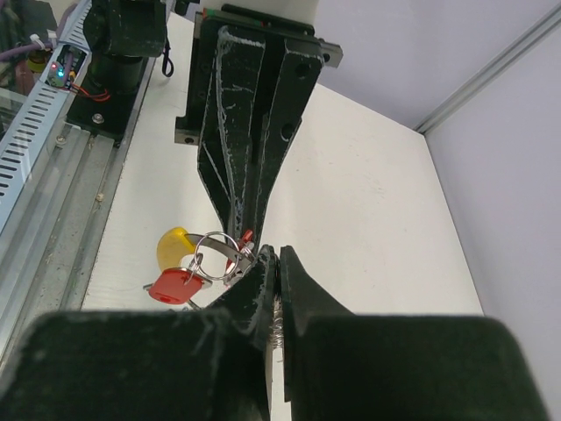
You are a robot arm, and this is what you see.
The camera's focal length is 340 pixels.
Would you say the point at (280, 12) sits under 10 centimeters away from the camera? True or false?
false
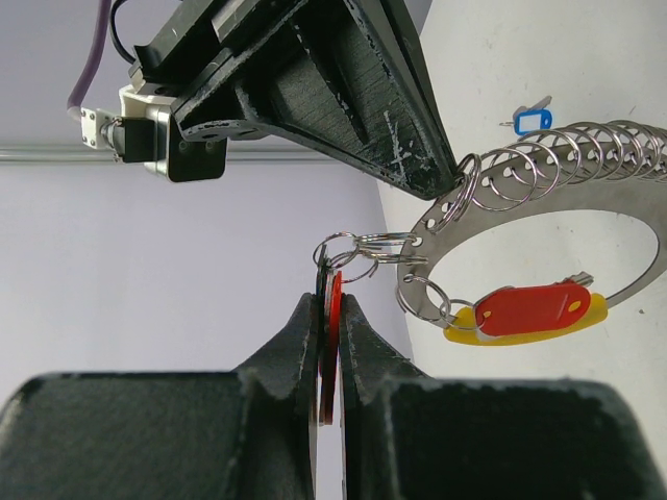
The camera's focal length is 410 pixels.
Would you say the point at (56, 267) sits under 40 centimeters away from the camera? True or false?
false
